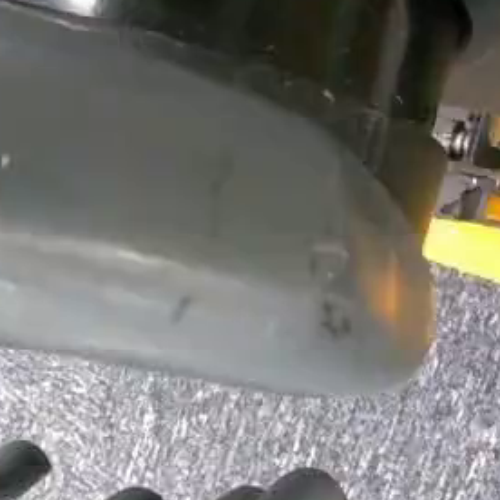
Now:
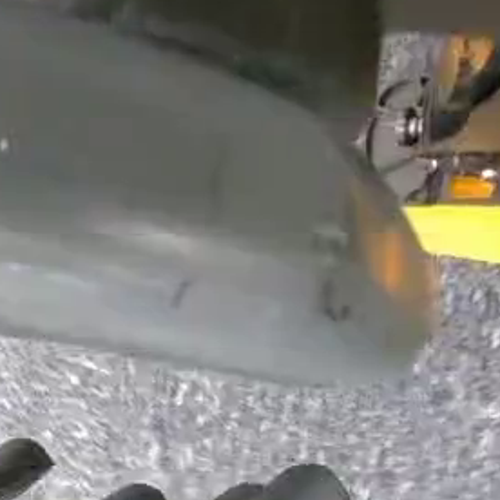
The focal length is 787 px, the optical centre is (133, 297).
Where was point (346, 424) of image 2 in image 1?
[343, 424]
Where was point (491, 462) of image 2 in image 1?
[480, 485]
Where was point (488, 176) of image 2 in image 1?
out of view
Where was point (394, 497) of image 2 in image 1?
out of view
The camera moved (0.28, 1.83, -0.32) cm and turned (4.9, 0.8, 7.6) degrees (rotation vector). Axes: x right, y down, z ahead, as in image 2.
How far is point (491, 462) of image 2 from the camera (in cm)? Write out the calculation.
Match in image 1: (480, 485)
Lens distortion: small
With the camera's turn undone = (480, 485) rotated by (-4.9, -0.8, -7.6) degrees = (501, 508)
Parallax in y = 508 - 462 = 46 px
Pixels from centre = 508 - 297 = 211 px
Depth = (focal length * move down - pixels from centre * move ahead) / parallax = (787 * 1.83 - 211 * (-0.32)) / 46 = (1440.21 - (-67.52)) / 46 = 1507.73 / 46 = 32.8 cm
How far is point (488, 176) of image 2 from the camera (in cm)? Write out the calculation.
Match in image 1: out of view, so can't triangulate
Depth ≈ 32.5 cm
